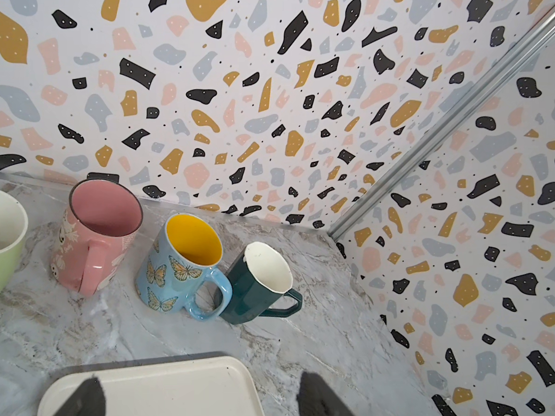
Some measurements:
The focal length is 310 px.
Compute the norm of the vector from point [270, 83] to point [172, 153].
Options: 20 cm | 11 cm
20 cm
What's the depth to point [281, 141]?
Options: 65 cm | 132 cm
65 cm
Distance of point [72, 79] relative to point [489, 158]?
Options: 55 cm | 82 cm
82 cm
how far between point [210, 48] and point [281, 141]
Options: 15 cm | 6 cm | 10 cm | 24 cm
24 cm
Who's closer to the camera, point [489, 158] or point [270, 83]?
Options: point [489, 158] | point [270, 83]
point [270, 83]
